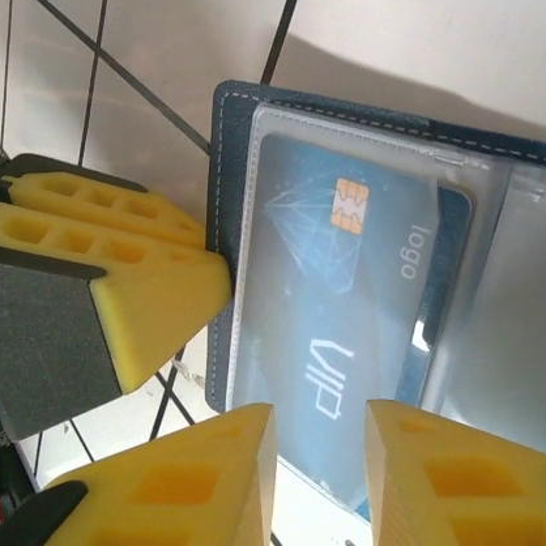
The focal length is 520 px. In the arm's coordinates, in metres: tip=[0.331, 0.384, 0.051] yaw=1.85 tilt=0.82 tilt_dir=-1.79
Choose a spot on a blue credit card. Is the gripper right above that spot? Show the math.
Blue credit card: at (336, 285)
Where the gripper would land: (400, 386)
Offset right in the image ~ -0.016 m
Offset up in the image ~ 0.021 m
Image right, in the arm's axes = (cos(yaw), sin(yaw)) = (cos(1.85), sin(1.85)) = (-0.276, 0.961)
Image up, in the arm's axes = (-sin(yaw), cos(yaw)) = (-0.961, -0.276)
Move = offset right * image right + offset up * image up = -0.016 * (-0.276, 0.961) + 0.021 * (-0.961, -0.276) = (-0.016, -0.021) m
New position = tip + move = (0.331, 0.384) + (-0.016, -0.021) = (0.315, 0.363) m
Distance to move = sqrt((-0.016)**2 + (-0.021)**2) = 0.026 m
Lined up (within 0.02 m)? 0.026 >= 0.02, so no
